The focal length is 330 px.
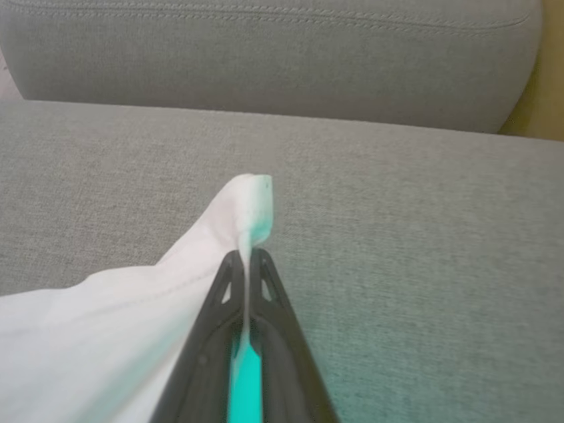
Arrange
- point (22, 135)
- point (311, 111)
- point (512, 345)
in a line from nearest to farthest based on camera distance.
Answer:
1. point (512, 345)
2. point (22, 135)
3. point (311, 111)

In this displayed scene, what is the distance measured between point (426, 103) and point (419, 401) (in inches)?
11.18

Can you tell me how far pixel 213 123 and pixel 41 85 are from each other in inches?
11.14

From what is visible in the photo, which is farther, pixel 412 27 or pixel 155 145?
pixel 412 27

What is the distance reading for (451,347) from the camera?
0.429 ft

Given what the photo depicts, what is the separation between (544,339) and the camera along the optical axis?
13.5 centimetres

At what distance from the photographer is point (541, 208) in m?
0.169

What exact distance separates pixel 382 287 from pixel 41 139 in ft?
0.662

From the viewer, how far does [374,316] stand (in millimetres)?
135

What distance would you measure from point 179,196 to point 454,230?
0.427 ft

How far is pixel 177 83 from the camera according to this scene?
326 millimetres

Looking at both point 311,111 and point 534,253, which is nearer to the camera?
point 534,253

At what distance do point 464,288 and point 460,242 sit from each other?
0.072 feet

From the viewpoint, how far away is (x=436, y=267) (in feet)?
0.485

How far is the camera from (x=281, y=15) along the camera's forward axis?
290mm

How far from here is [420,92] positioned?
326mm

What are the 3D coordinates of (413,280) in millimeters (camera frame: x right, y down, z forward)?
(55, 29, 144)

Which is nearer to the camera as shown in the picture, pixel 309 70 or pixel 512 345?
pixel 512 345

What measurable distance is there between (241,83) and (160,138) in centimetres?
16.4

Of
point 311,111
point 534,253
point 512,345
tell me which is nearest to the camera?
point 512,345

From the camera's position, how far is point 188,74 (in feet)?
1.049

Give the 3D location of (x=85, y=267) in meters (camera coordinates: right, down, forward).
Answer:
(-0.089, 0.025, 0.138)

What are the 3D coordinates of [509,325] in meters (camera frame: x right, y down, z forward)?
(0.090, 0.045, 0.137)
